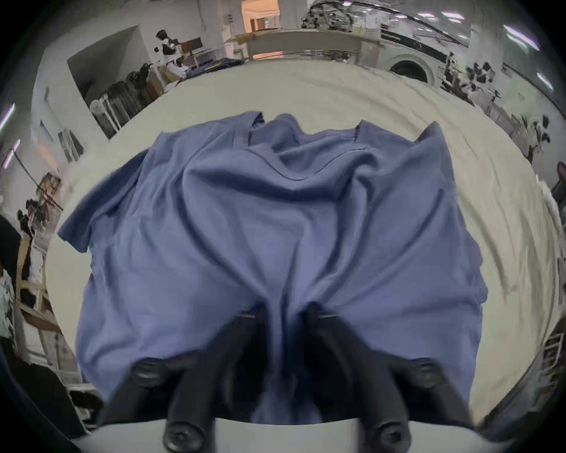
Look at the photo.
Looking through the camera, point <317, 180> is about 6.6 inches away.
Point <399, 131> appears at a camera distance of 7.6 inches.
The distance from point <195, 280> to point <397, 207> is 8.5 inches.
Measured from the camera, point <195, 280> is 5.7 inches away.
